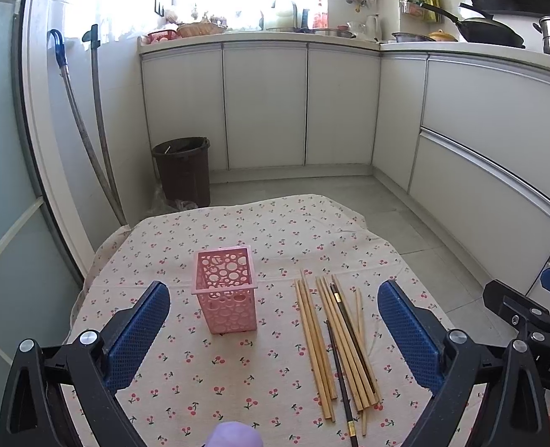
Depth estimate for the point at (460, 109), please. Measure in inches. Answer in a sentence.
In this image, the depth of the point at (460, 109) is roughly 25.4 in.
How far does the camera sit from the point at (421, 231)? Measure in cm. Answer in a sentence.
Relative to the camera, the point at (421, 231) sits at a depth of 96.8 cm.
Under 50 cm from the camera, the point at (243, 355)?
yes
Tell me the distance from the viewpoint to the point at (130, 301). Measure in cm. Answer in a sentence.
The range from the camera to the point at (130, 301) is 37.0 cm.
